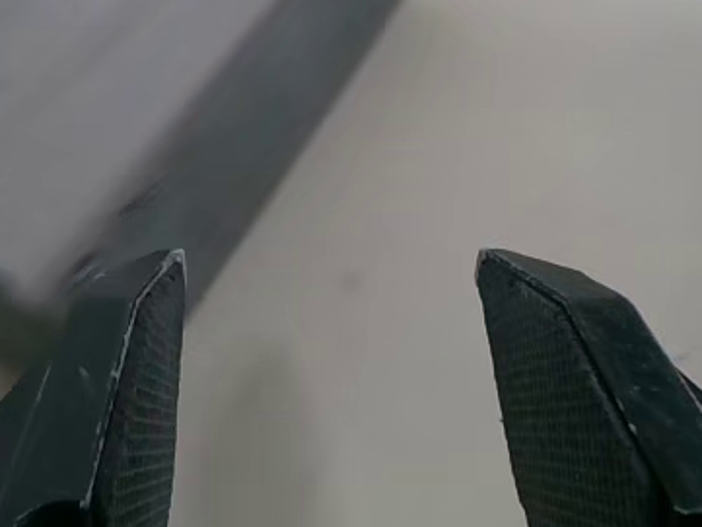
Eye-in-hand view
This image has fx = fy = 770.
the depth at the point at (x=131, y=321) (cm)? 7.5 centimeters.
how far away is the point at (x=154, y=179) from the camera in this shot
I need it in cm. 14.3 centimeters.
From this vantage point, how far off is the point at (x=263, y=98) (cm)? 15.9 centimeters.
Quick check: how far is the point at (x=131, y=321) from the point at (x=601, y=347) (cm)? 4.5 centimeters.
